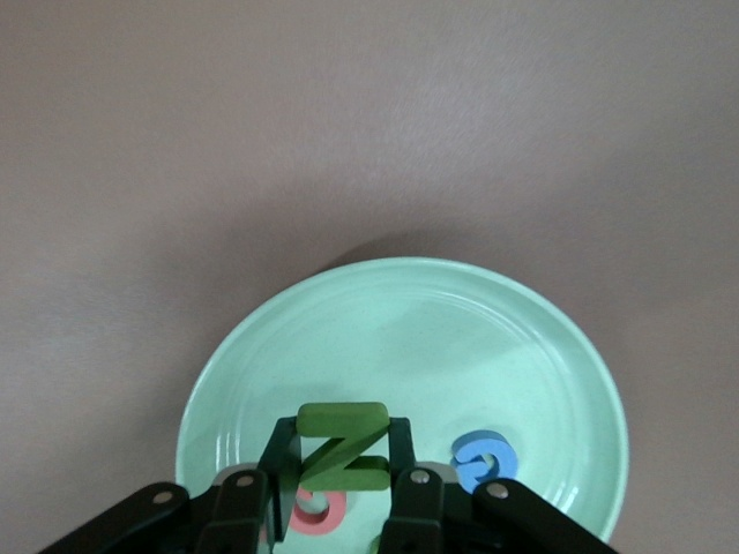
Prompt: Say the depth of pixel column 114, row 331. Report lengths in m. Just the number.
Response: 0.207

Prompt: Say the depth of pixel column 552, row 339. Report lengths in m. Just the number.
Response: 0.196

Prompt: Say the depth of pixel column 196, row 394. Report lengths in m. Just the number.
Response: 0.185

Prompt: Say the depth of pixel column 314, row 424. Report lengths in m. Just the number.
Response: 0.149

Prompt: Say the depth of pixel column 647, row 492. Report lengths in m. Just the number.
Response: 0.229

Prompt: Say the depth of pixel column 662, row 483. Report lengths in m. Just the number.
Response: 0.228

